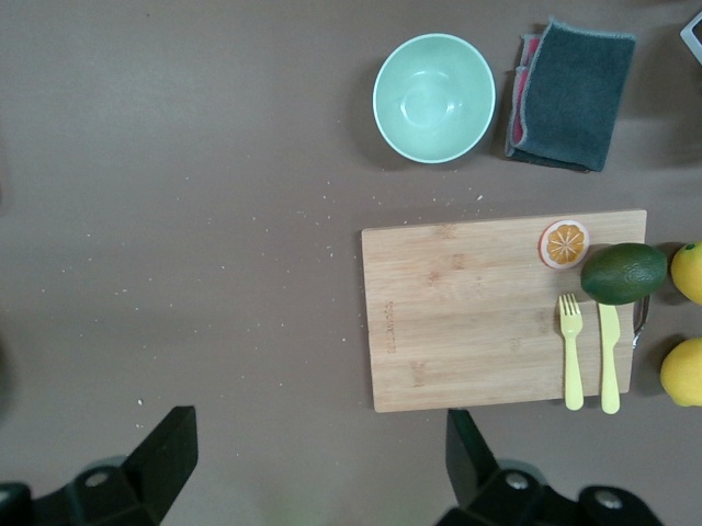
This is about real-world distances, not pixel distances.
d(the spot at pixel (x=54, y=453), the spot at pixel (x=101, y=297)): 0.246 m
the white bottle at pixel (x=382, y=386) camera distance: not found
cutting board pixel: (x=493, y=306)
